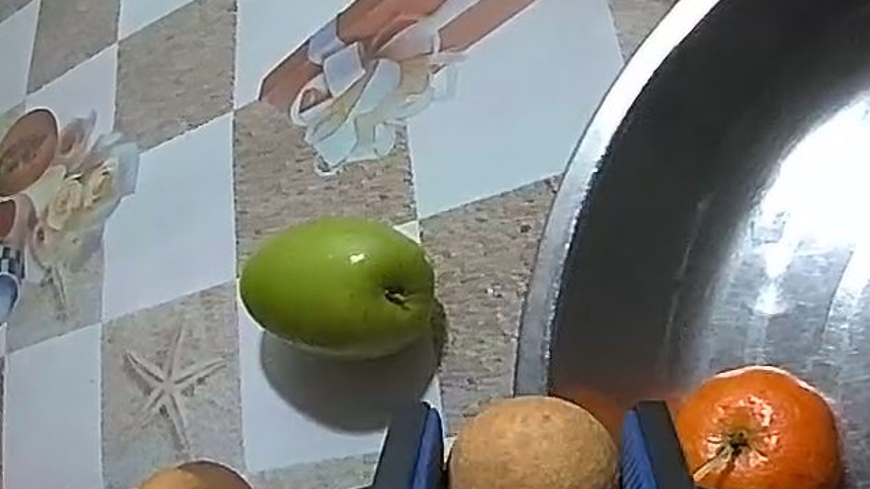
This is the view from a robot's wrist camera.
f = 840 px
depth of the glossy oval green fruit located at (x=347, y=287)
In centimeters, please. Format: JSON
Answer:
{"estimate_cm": 19.8}
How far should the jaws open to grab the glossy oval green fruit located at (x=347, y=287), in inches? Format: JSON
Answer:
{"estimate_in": 1.4}
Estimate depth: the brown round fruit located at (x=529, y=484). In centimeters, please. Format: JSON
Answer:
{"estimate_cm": 11.7}
